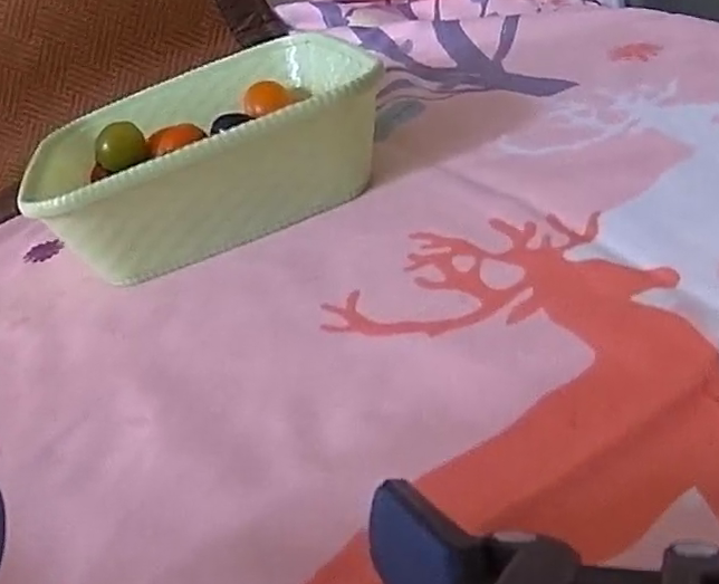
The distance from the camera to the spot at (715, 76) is 37.9 cm.
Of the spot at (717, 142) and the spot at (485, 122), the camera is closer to the spot at (717, 142).
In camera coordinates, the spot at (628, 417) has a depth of 21.8 cm.
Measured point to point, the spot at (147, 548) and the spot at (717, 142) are 27.0 cm apart.
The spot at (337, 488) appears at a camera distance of 22.4 cm.
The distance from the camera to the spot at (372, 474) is 22.6 cm.
